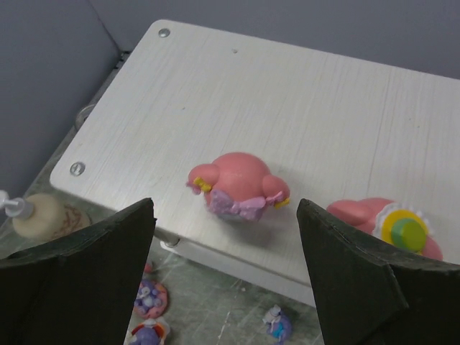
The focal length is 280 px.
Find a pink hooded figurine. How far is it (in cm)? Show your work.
Pixel: (238, 186)
Edge pixels: (214, 160), (262, 213)
Span in pixels = √((262 - 214)² + (213 - 160)²) = 72 px
Real span ≈ 4.1 cm
Distance = focal length × real span / span in pixels = 280 × 4.1 / 72 = 15.9 cm
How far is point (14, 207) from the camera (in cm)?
41.9
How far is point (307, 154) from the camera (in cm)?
21.6
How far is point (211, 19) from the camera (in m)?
0.582
